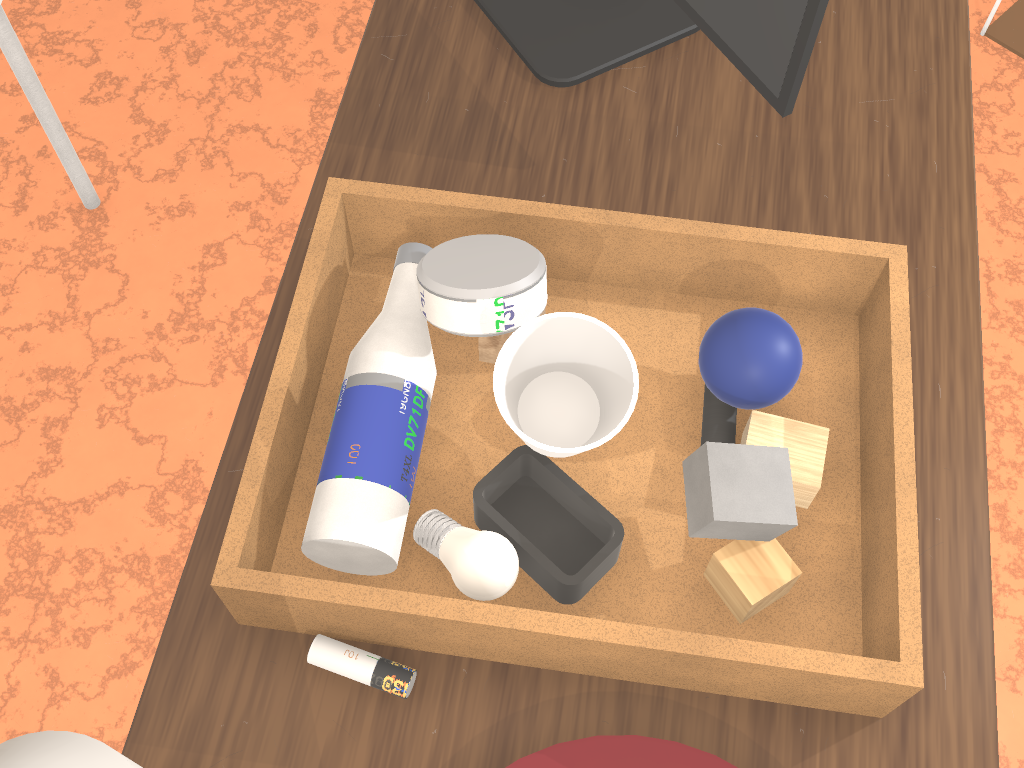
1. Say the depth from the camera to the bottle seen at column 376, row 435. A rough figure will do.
0.68 meters.
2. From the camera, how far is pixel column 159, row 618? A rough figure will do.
1.54 meters.
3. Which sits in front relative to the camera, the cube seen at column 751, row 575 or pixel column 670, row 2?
The cube seen at column 751, row 575.
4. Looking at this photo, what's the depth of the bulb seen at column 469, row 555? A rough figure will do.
0.66 meters.
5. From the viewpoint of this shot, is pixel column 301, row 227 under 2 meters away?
Yes.
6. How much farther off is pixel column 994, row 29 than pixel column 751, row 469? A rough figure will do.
1.45 meters.
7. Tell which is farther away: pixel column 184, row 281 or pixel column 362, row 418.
Pixel column 184, row 281.
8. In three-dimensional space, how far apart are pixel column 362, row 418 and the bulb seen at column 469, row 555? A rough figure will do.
0.11 meters.
